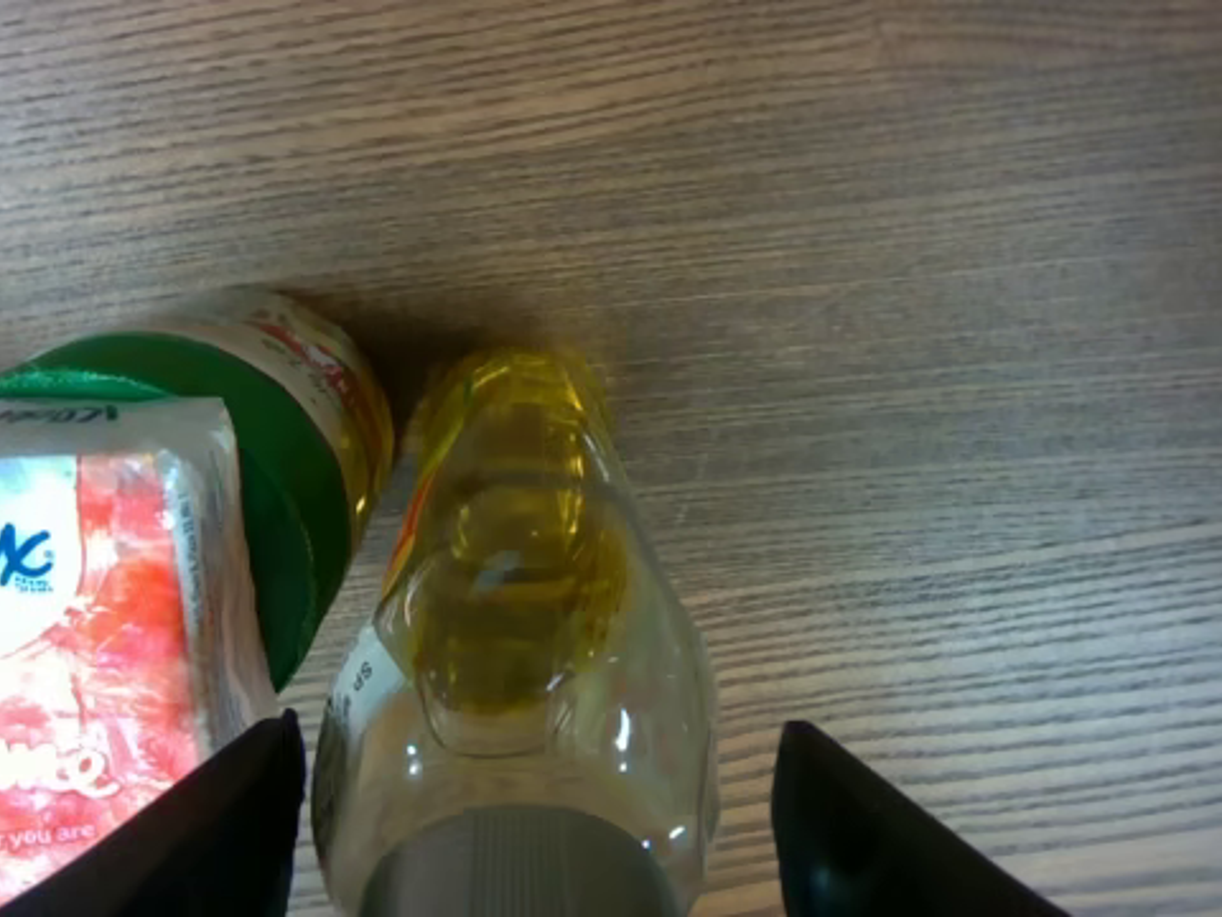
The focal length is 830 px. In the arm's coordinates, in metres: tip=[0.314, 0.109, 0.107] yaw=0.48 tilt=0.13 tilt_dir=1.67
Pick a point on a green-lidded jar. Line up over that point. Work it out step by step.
Green-lidded jar: pixel (248, 352)
Spot straight below the gripper: (534, 760)
Error right in the picture: about -0.047 m
Error up in the picture: about 0.036 m
Picture right, in the arm's axes = (cos(yaw), sin(yaw)) = (cos(0.48), sin(0.48)) = (0.887, 0.462)
Picture up, in the arm's axes = (-sin(yaw), cos(yaw)) = (-0.462, 0.887)
Move = error right * picture right + error up * picture up = -0.047 * (0.887, 0.462) + 0.036 * (-0.462, 0.887) = (-0.058, 0.010) m
Target = tip + move = (0.314, 0.109) + (-0.058, 0.010) = (0.256, 0.119) m
Length of the move = sqrt((-0.058)^2 + 0.010^2) = 0.059 m
Lined up before the move (within 0.02 m)? 0.059 >= 0.02, so no
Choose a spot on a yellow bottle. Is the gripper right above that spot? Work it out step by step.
Yellow bottle: pixel (520, 717)
Spot straight below the gripper: (534, 760)
Error right in the picture: about -0.001 m
Error up in the picture: about 0.004 m
Picture right, in the arm's axes = (cos(yaw), sin(yaw)) = (cos(0.48), sin(0.48)) = (0.887, 0.462)
Picture up, in the arm's axes = (-sin(yaw), cos(yaw)) = (-0.462, 0.887)
Move = error right * picture right + error up * picture up = -0.001 * (0.887, 0.462) + 0.004 * (-0.462, 0.887) = (-0.003, 0.003) m
Target = tip + move = (0.314, 0.109) + (-0.003, 0.003) = (0.311, 0.112) m
Length of the move = sqrt((-0.003)^2 + 0.003^2) = 0.004 m
Lined up (within 0.02 m)? 0.004 < 0.02, so yes
